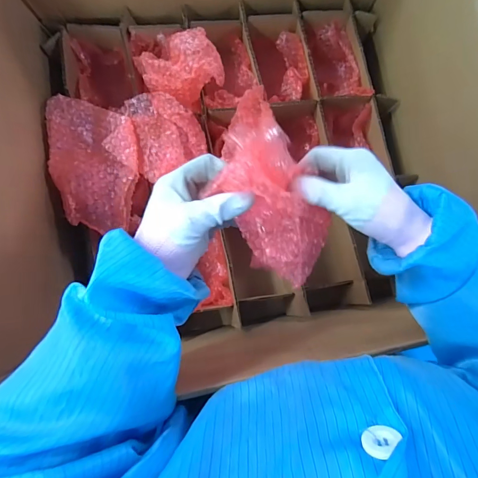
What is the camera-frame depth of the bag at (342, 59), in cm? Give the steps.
Opposite edges: (305, 22), (371, 95)
Actual size across the line of sight ~ 17.2 cm
Size in pixels = sqrt((371 - 305)**2 + (95 - 22)**2) = 98 px
Focal length ~ 330 px
Depth = focal length * actual size / size in pixels = 330 * 17.2 / 98 = 57.9 cm
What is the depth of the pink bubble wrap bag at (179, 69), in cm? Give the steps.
Opposite edges: (161, 39), (199, 99)
Actual size across the line of sight ~ 10.1 cm
Size in pixels = sqrt((199 - 161)**2 + (99 - 39)**2) = 71 px
Depth = focal length * actual size / size in pixels = 330 * 10.1 / 71 = 46.9 cm
